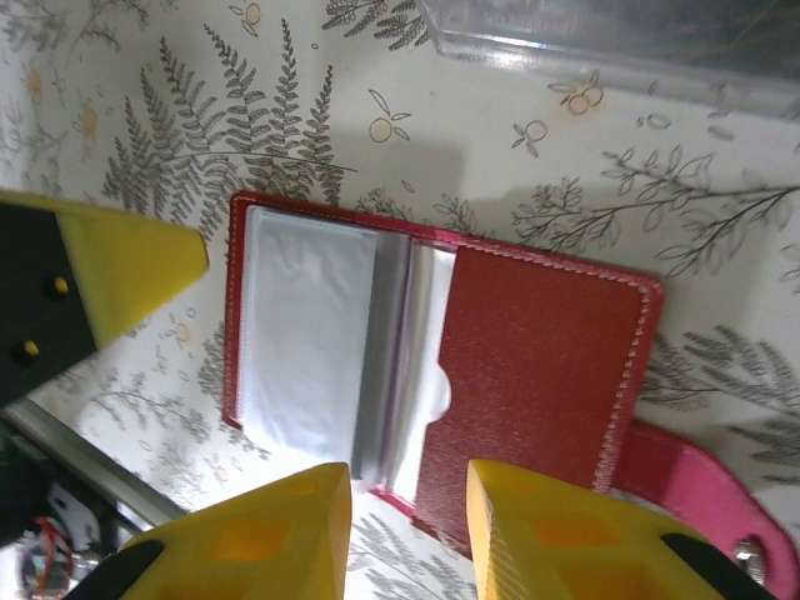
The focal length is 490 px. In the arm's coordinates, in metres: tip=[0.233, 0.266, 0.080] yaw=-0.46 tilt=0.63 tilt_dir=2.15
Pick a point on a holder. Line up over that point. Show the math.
Holder: at (539, 363)
Spot straight below the gripper: (516, 396)
Error right in the picture ≈ 0.007 m
Error up in the picture ≈ 0.011 m
Picture right, in the arm's axes = (cos(yaw), sin(yaw)) = (cos(-0.46), sin(-0.46)) = (0.896, -0.444)
Picture up, in the arm's axes = (-sin(yaw), cos(yaw)) = (0.444, 0.896)
Move = error right * picture right + error up * picture up = 0.007 * (0.896, -0.444) + 0.011 * (0.444, 0.896) = (0.011, 0.007) m
New position = tip + move = (0.233, 0.266) + (0.011, 0.007) = (0.244, 0.273) m
Length of the move = sqrt(0.011^2 + 0.007^2) = 0.013 m
Lined up already (within 0.02 m)? 0.013 < 0.02, so yes
